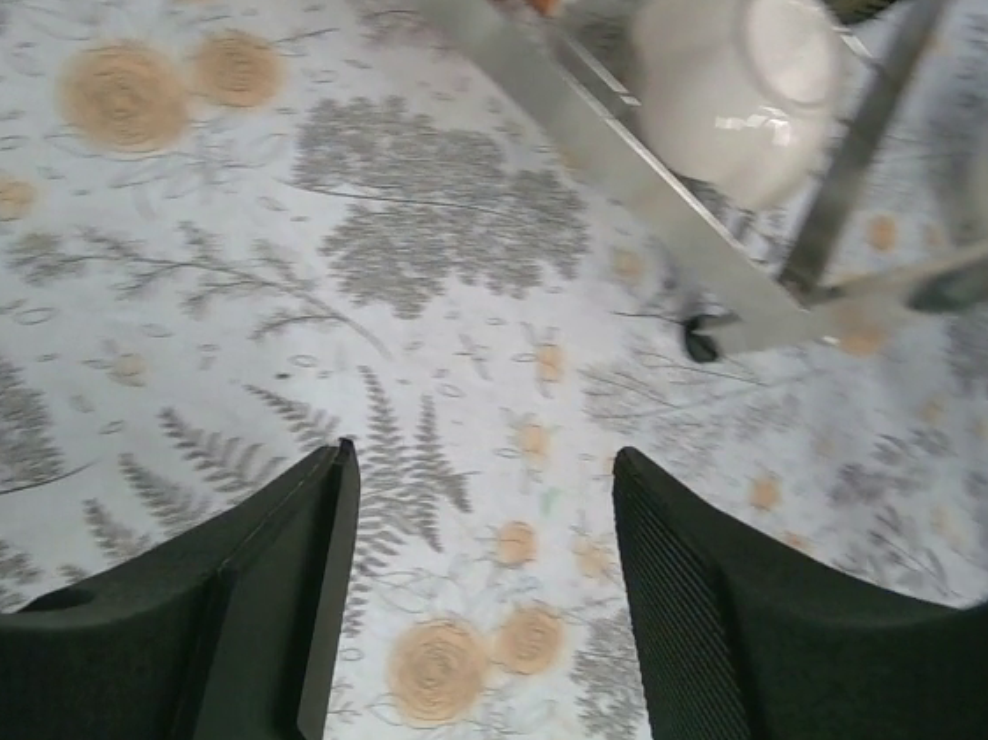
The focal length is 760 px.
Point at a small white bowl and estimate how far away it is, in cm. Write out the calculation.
Pixel: (735, 79)
Edges: (638, 99), (842, 88)
Size in pixels = √((842 - 638)² + (99 - 88)²) = 204 px
Physical size ≈ 7.8 cm
Distance = focal length × physical size / size in pixels = 760 × 7.8 / 204 = 29.1 cm
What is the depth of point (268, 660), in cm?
9.2
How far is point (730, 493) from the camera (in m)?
0.361
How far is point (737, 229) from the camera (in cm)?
38.1
